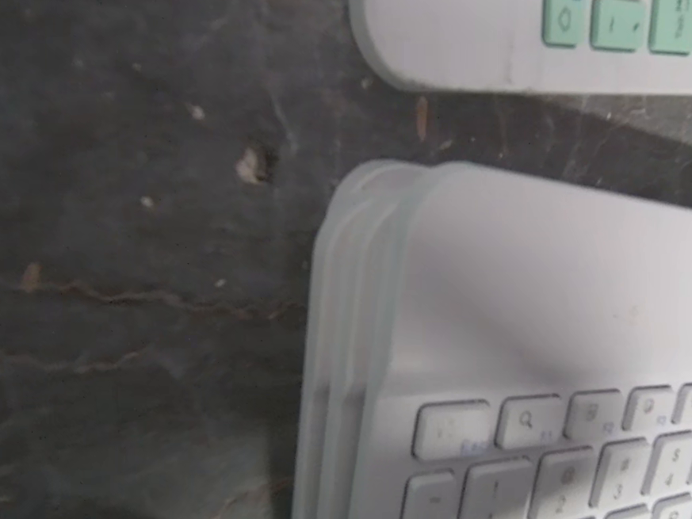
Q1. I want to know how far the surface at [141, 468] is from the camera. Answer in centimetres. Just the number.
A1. 9.8

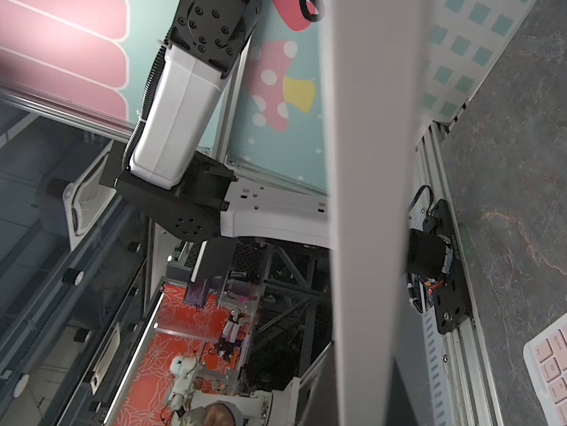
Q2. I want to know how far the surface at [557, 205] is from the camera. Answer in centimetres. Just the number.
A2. 33.5

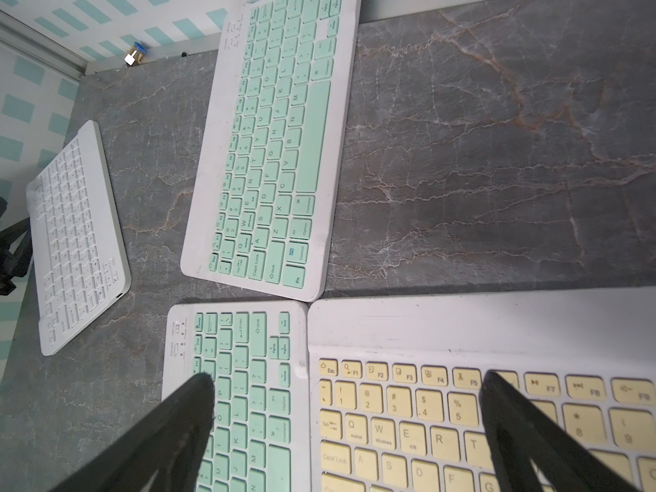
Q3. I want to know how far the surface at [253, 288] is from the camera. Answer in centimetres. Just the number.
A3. 22.5

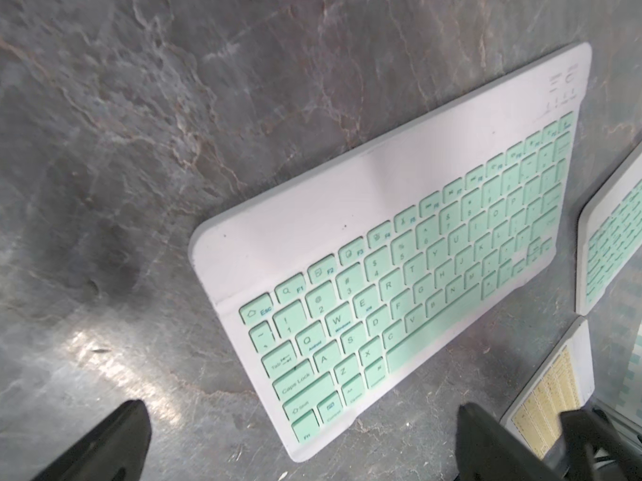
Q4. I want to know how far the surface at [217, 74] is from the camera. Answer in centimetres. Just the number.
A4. 10.0

